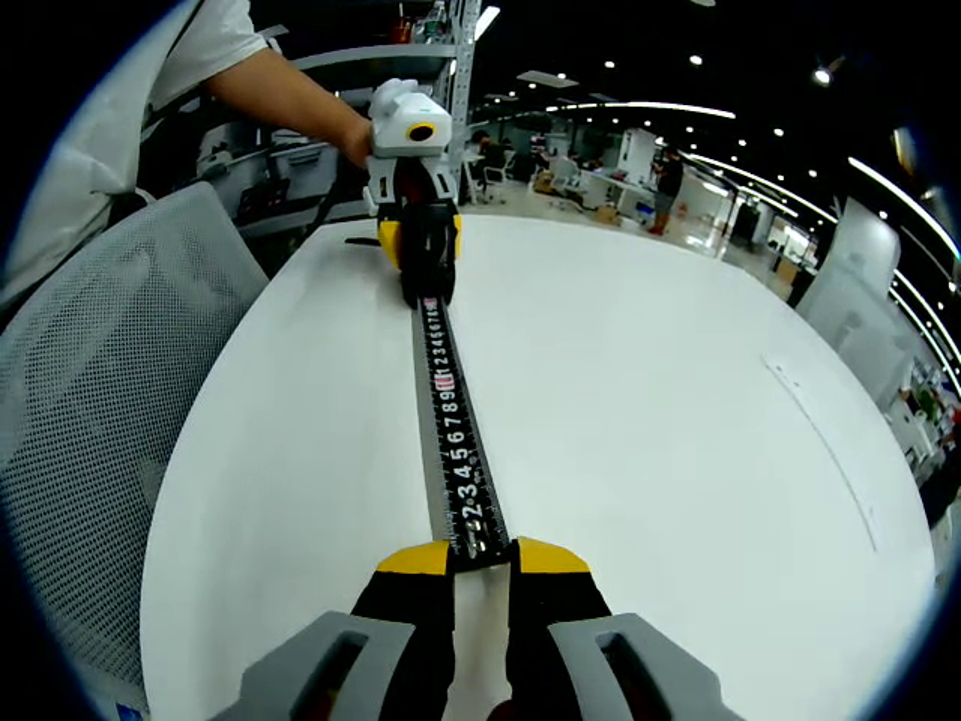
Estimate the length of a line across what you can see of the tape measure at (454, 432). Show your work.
Physical size ≈ 3.0 cm
Edges: (422, 441), (476, 426)
Apparent size = sqrt((476 - 422)^2 + (441 - 426)^2) = 56 px
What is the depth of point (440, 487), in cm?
14.4
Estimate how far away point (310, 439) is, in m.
0.162
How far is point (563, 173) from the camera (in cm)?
425.4
